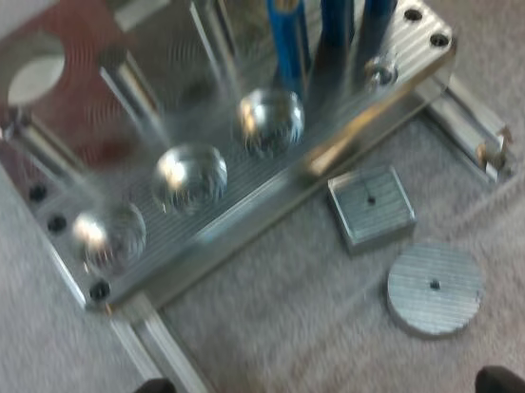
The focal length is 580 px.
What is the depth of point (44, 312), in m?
0.354
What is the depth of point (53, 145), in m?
0.299
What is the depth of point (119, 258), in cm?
30.0
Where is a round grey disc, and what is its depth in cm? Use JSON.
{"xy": [435, 282], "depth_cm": 30.6}
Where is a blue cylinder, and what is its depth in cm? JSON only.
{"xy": [291, 57], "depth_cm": 30.5}
